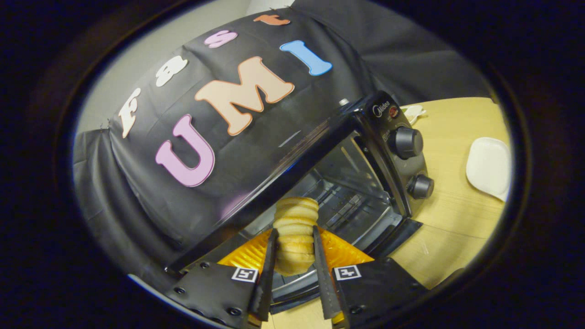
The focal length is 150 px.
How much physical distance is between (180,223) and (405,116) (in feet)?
3.15

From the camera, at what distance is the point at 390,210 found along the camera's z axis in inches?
6.82

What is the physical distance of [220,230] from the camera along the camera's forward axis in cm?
9.0

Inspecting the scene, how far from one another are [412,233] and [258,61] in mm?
821

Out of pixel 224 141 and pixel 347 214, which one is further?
pixel 224 141

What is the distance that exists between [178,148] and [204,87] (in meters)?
0.34

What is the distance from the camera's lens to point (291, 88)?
0.55 meters

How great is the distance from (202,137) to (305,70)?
22.26 inches

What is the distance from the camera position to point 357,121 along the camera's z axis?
0.357ft

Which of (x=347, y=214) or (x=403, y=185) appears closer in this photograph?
(x=403, y=185)

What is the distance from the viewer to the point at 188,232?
0.60m

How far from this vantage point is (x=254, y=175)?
0.60 meters

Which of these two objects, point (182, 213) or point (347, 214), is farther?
point (182, 213)

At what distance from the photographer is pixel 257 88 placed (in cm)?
51.9

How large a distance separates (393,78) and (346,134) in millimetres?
908

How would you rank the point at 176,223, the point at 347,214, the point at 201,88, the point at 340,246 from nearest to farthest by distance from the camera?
the point at 340,246, the point at 347,214, the point at 201,88, the point at 176,223

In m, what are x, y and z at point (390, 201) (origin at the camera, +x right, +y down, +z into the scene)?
(0.121, 0.046, 0.161)

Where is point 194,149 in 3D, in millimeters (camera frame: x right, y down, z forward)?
(-438, -103, 536)

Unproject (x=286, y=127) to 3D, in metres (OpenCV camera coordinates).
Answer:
(-0.039, -0.201, 0.584)

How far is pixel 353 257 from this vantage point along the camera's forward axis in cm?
7.7

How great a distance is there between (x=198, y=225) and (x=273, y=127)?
2.202 ft

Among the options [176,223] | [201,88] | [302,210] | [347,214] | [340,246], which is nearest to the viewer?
[340,246]

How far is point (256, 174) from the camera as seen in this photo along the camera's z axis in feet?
1.99
